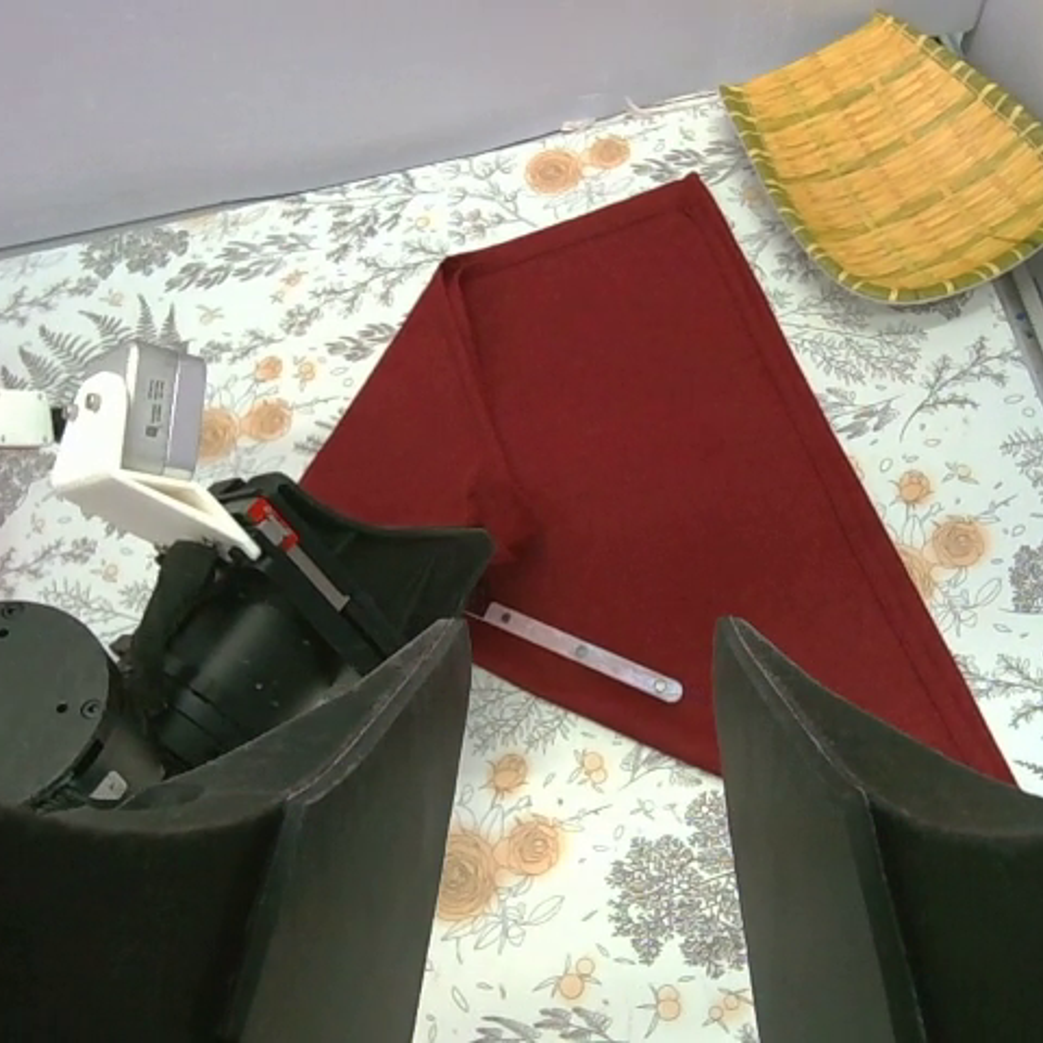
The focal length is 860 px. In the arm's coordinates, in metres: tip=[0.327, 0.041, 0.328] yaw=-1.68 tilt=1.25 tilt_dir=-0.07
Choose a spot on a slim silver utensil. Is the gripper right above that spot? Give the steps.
Slim silver utensil: at (592, 657)
Going straight down, the gripper lands at: (665, 793)
Gap right in the picture ≈ -0.037 m
Gap up in the picture ≈ 0.070 m
Picture right, in the arm's axes = (cos(yaw), sin(yaw)) = (cos(-1.68), sin(-1.68)) = (-0.109, -0.994)
Picture up, in the arm's axes = (-sin(yaw), cos(yaw)) = (0.994, -0.109)
Move = gap right × picture right + gap up × picture up = -0.037 × (-0.109, -0.994) + 0.070 × (0.994, -0.109) = (0.074, 0.029) m
Goal = tip + move = (0.327, 0.041) + (0.074, 0.029) = (0.401, 0.070) m
Length of the move = √(0.074² + 0.029²) = 0.079 m
Lined up (within 0.02 m)? 0.079 ≥ 0.02, so no
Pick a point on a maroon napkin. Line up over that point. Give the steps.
Maroon napkin: at (637, 394)
Going straight down, the gripper lands at: (665, 793)
Gap right in the picture ≈ -0.010 m
Gap up in the picture ≈ 0.231 m
Picture right, in the arm's axes = (cos(yaw), sin(yaw)) = (cos(-1.68), sin(-1.68)) = (-0.109, -0.994)
Picture up, in the arm's axes = (-sin(yaw), cos(yaw)) = (0.994, -0.109)
Move = gap right × picture right + gap up × picture up = -0.010 × (-0.109, -0.994) + 0.231 × (0.994, -0.109) = (0.231, -0.015) m
Goal = tip + move = (0.327, 0.041) + (0.231, -0.015) = (0.558, 0.026) m
Length of the move = √(0.231² + (-0.015)²) = 0.231 m
Lined up before the move (within 0.02 m)? 0.231 ≥ 0.02, so no
